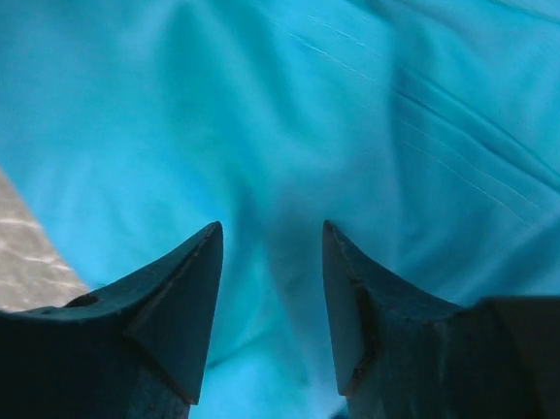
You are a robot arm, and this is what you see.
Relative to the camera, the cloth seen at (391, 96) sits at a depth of 14.5 cm.
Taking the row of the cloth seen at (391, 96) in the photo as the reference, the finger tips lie below it.
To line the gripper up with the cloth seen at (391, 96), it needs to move 4.6 cm right.
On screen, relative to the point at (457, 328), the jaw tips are higher.
